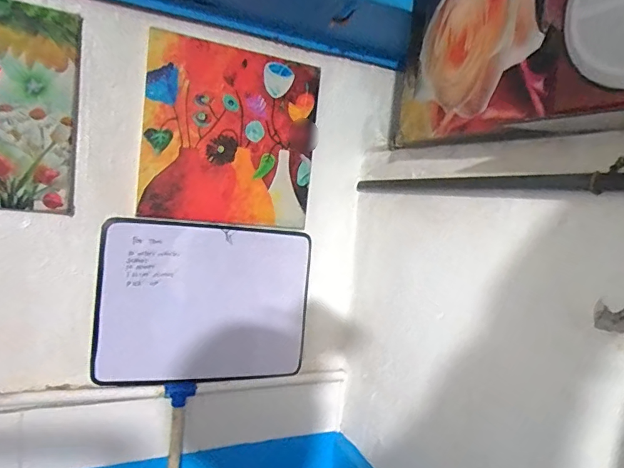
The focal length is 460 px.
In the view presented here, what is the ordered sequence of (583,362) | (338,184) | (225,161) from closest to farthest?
(583,362) < (225,161) < (338,184)

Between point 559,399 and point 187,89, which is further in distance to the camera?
point 187,89

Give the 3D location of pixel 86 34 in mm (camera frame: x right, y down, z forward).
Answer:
(-367, -325, 750)

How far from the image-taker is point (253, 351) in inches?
36.70

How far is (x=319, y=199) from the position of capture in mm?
943

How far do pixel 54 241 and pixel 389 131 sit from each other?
679 mm

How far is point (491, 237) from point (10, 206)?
0.736 metres

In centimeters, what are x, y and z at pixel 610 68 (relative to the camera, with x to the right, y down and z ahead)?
(27.4, -15.2, 42.5)

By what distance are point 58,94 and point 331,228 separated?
54.4 centimetres

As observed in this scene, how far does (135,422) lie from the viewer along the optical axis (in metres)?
0.839

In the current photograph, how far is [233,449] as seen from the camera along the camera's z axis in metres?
0.934

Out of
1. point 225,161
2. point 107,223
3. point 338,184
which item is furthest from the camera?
point 338,184

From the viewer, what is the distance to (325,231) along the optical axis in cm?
97.1

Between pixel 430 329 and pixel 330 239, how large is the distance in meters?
0.298

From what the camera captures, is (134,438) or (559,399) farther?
(134,438)

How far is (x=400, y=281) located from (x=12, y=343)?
676 millimetres

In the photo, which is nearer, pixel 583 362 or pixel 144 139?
pixel 583 362

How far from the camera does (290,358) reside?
0.960 m

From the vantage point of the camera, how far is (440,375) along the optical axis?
75.4 cm

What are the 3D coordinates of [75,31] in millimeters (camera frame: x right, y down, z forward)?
(-376, -322, 733)

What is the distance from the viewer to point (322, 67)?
91.0 centimetres

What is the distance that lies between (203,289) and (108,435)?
0.305 m

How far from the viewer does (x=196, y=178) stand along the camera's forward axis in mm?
836
